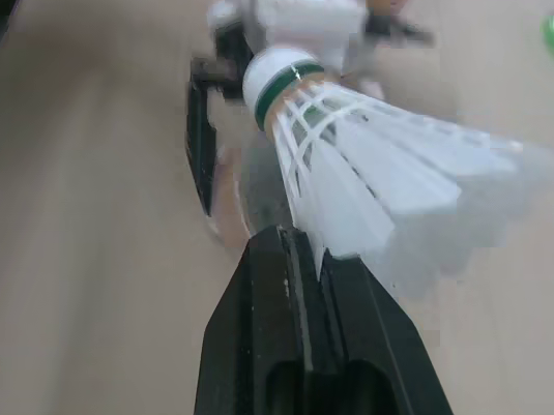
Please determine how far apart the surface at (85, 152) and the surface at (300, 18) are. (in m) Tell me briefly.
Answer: roughly 0.170 metres
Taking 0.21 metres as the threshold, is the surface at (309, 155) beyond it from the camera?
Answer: Nope.
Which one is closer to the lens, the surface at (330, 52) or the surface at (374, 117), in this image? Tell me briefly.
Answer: It looks like the surface at (374, 117) is nearer.
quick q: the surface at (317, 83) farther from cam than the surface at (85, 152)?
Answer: Nope.
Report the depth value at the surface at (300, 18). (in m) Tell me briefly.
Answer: Its depth is about 0.165 metres.
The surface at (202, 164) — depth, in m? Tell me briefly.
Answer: 0.200 metres from the camera.
